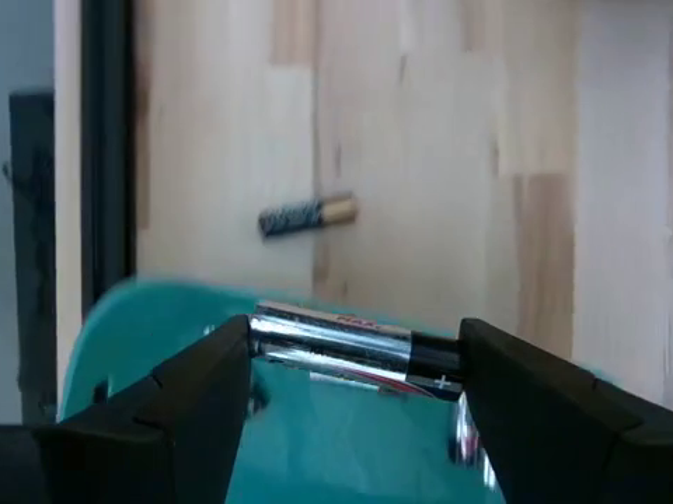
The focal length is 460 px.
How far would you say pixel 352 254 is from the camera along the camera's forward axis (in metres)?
0.23

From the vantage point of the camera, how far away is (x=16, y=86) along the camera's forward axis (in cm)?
112.3

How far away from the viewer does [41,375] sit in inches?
19.79

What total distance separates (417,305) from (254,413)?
0.331 ft

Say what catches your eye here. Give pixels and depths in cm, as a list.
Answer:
- silvery battery [338,336]: 9.8 cm

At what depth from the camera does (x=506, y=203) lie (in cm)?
23.3

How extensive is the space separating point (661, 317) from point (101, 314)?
0.25m

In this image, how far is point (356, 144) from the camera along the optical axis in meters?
0.23

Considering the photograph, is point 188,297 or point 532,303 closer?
point 188,297

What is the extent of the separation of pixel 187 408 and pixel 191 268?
0.18 m

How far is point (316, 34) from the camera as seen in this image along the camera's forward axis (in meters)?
0.24

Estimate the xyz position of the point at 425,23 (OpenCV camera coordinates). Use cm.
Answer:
(4.5, -11.7, 23.4)

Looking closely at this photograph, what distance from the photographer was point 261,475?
0.23 m

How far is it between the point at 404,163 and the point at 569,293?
10.5cm

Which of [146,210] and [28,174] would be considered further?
[28,174]

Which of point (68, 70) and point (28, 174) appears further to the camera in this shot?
point (28, 174)

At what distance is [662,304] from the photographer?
23.0cm

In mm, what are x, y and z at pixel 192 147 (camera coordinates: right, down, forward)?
(-76, -55, 238)
